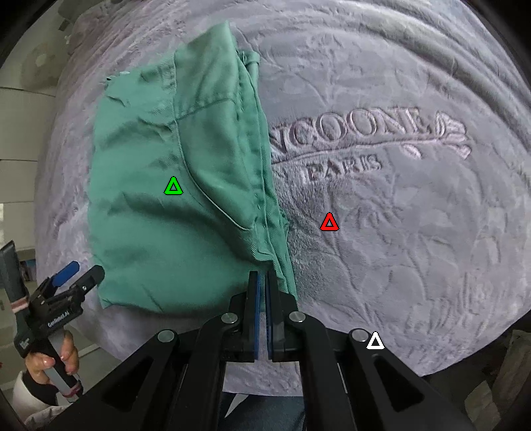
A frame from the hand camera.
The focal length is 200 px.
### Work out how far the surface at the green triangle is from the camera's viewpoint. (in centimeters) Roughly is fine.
15 cm.

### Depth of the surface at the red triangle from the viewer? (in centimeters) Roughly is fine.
14 cm.

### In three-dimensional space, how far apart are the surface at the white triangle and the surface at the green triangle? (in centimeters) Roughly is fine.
16 cm.

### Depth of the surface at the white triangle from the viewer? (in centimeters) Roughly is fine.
6 cm.

